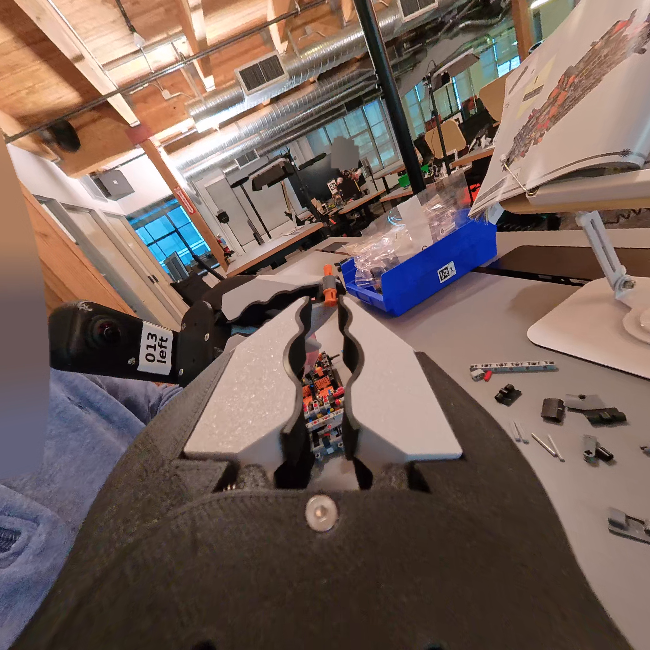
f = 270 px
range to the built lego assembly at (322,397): 16.0 inches
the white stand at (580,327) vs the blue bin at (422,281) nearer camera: the white stand
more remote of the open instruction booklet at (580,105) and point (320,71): point (320,71)
